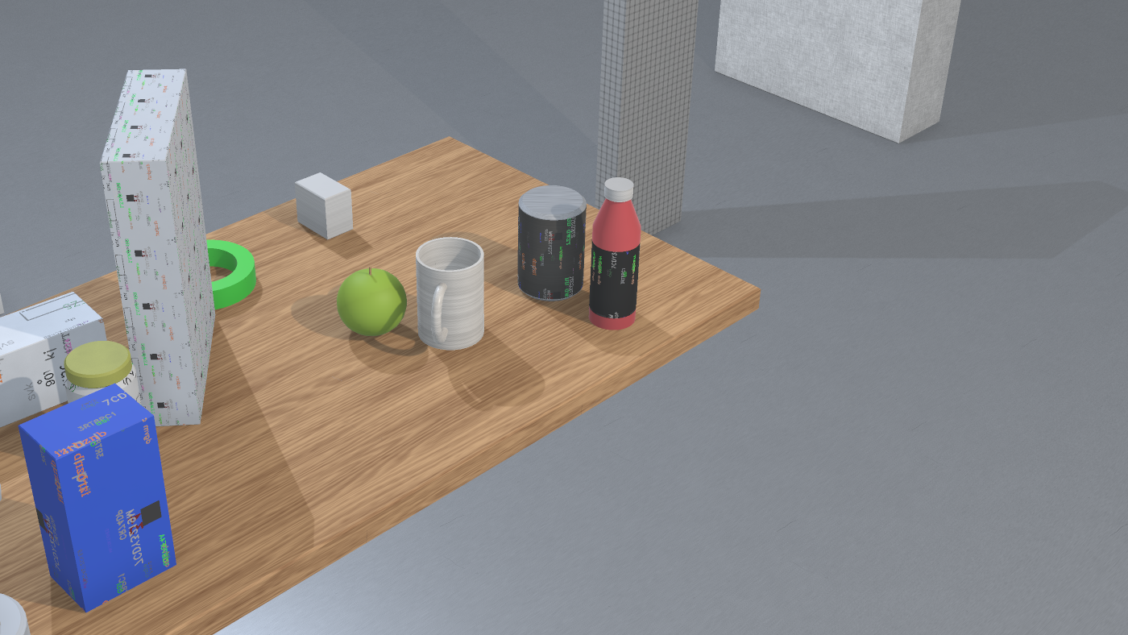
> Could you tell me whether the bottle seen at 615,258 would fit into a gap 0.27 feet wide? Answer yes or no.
yes
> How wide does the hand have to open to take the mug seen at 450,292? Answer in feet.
0.2
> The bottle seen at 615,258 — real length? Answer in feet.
0.6
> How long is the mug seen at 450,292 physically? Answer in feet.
0.4
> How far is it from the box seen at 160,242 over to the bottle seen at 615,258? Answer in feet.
1.5
